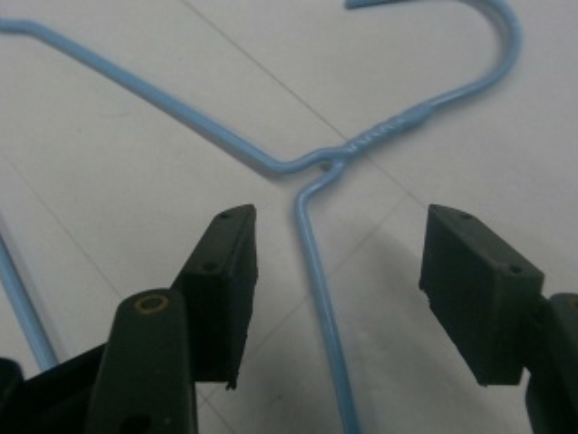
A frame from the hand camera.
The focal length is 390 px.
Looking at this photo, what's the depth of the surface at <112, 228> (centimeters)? 13.9 centimeters, roughly.
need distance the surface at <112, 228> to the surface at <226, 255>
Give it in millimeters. Approximately 82 millimeters.
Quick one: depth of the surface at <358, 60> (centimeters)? Maybe 14.2 centimeters.
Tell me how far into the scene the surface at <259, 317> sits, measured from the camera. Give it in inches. Approximately 4.9 inches.
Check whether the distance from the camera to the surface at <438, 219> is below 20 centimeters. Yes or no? Yes
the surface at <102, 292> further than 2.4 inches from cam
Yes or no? Yes
